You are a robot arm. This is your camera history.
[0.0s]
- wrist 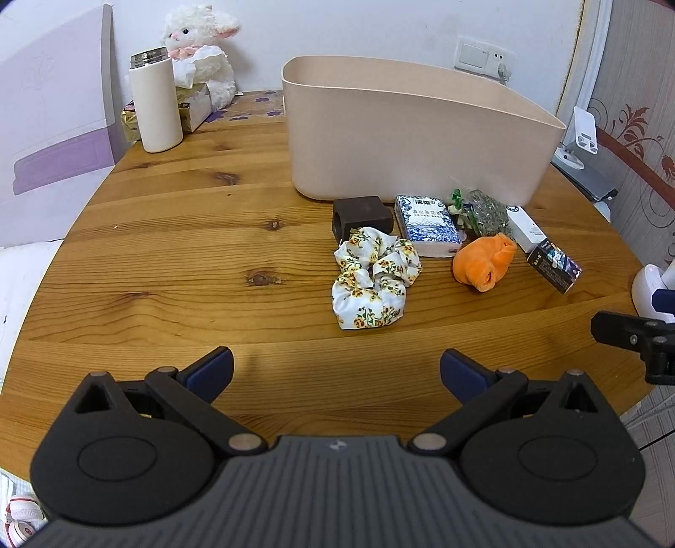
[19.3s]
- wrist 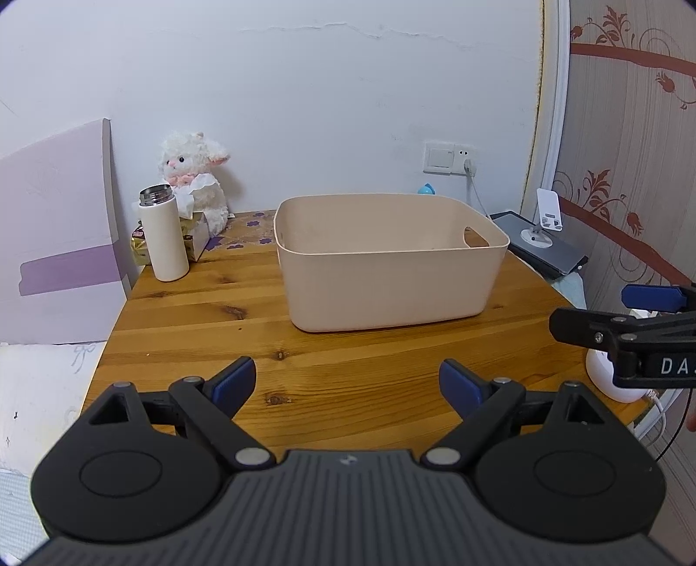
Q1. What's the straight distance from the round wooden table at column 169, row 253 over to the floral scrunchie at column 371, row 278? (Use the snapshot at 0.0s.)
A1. around 0.174 m

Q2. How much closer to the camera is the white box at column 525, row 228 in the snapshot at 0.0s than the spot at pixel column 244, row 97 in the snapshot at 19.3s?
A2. 0.333 m

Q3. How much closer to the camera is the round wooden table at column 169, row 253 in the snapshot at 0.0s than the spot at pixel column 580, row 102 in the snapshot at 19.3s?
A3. 0.423 m

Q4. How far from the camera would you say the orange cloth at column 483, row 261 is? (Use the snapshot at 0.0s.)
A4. around 0.226 m

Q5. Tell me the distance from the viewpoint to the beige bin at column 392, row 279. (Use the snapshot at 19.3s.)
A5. around 0.358 m

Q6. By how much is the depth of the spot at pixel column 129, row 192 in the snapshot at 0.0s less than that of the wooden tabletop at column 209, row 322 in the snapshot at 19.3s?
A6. 0.098 m

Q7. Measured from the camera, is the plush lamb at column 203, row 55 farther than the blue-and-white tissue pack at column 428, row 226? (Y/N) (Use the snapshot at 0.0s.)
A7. Y

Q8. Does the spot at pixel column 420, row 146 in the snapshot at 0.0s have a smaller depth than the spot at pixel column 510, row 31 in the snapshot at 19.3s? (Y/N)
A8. Y

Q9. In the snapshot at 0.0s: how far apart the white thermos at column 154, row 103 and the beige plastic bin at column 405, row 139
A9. around 0.342 m

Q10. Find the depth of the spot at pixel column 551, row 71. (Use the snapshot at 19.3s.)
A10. around 0.697 m

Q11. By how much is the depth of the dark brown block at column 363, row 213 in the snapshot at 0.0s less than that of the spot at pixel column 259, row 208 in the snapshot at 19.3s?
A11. 0.527 m

